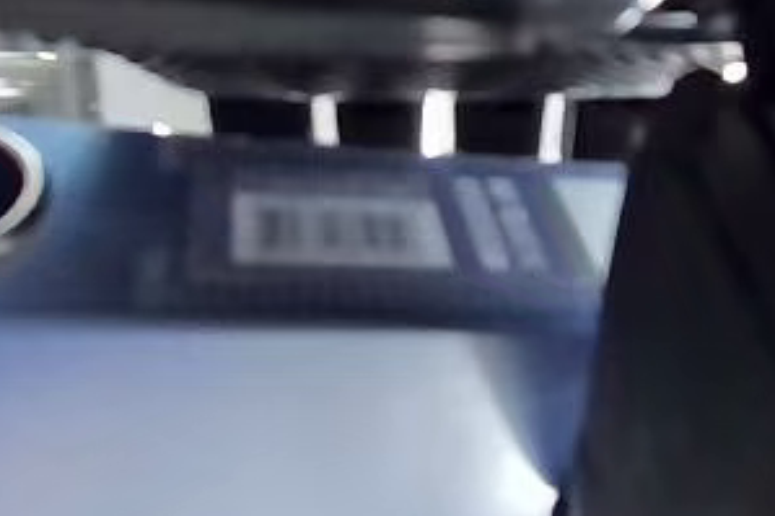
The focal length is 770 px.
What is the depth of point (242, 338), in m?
0.067
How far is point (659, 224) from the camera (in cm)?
6.0
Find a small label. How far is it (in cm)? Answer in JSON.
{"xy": [330, 226], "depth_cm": 7.6}
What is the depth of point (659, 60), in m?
0.075
